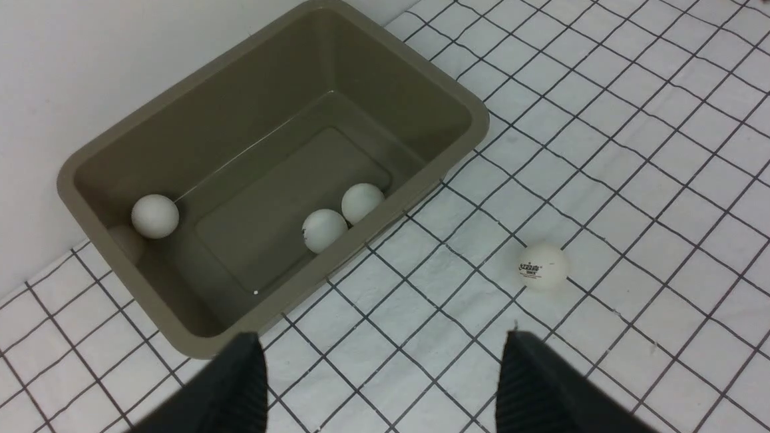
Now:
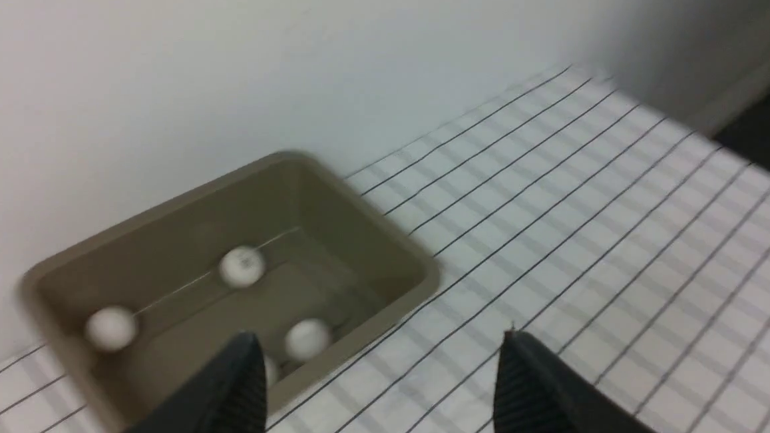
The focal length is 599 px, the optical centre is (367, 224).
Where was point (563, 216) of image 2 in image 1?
[626, 38]
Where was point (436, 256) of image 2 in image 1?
[487, 101]
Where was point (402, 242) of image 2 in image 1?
[448, 90]
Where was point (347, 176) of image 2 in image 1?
[387, 22]
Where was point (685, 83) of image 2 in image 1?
out of view
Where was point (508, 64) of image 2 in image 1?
out of view
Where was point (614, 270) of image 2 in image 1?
[687, 90]
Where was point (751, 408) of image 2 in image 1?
out of view
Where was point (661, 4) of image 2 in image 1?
out of view
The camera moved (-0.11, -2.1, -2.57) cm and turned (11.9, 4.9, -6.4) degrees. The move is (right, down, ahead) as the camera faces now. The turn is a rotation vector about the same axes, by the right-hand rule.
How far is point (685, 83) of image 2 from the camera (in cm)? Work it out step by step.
In image 1: out of view, so can't triangulate
Depth: about 130.4 cm
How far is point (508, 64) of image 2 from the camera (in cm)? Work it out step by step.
In image 1: out of view, so can't triangulate
Depth: about 78.7 cm
